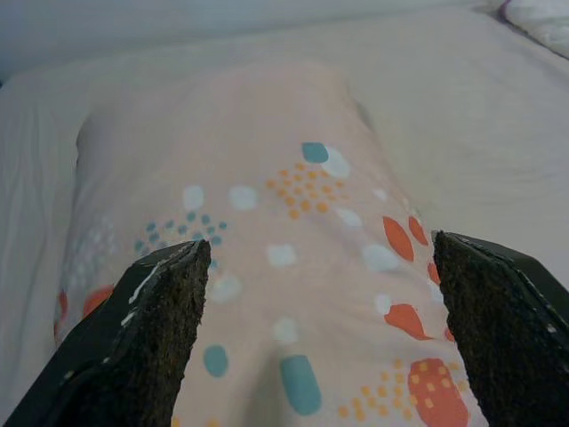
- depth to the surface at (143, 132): 33.2 centimetres.
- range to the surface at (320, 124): 31.8 centimetres.
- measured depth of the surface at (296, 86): 38.0 centimetres.
